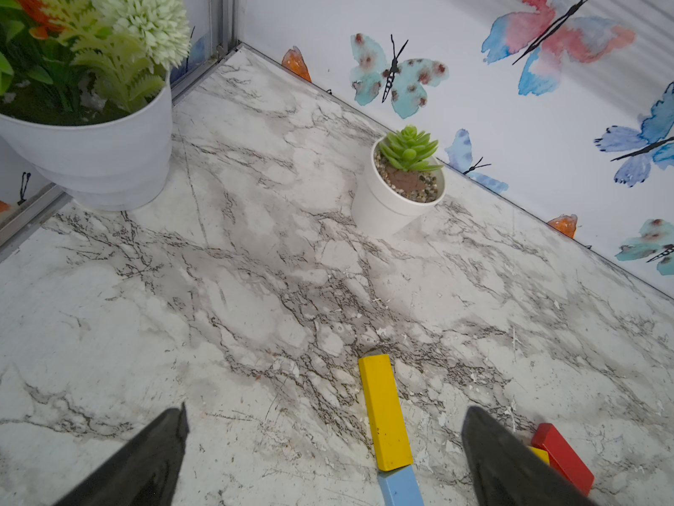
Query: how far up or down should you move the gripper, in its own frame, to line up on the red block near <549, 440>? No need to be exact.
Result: down by 0.21 metres
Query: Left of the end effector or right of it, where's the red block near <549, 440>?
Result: right
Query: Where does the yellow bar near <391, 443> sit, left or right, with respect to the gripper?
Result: right
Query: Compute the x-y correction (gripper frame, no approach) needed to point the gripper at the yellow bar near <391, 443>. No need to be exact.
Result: right by 0.07 metres; down by 0.17 metres
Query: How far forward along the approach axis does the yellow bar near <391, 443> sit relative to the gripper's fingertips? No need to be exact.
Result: 0.10 metres
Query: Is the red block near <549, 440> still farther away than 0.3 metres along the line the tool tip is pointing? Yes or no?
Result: no
